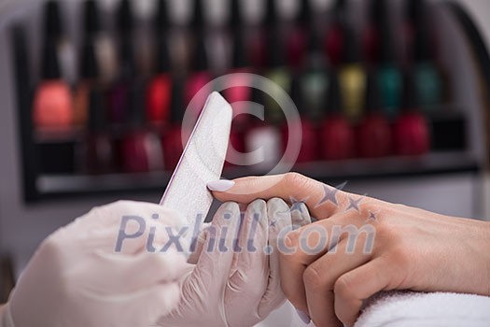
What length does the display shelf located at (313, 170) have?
approximately 38.6 cm
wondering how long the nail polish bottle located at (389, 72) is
approximately 10.7 cm
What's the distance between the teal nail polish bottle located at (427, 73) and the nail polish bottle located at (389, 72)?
approximately 3.5 cm
